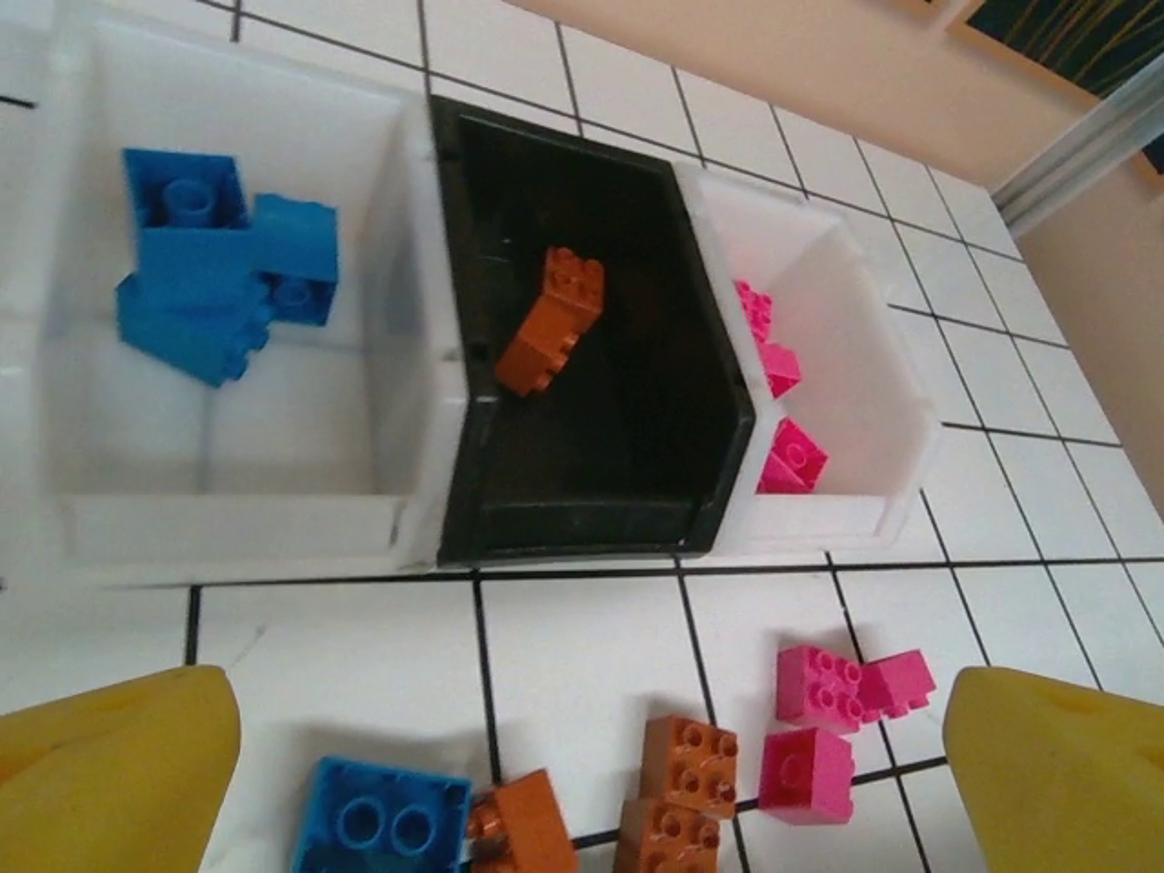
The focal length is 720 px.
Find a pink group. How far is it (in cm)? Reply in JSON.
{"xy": [830, 695], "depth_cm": 31.3}
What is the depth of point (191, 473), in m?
0.253
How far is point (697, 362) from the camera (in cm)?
30.7
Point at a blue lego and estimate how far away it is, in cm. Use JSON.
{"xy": [386, 819], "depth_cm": 21.8}
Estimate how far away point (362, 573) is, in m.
0.241
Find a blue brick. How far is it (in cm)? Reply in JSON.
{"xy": [204, 344], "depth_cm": 25.1}
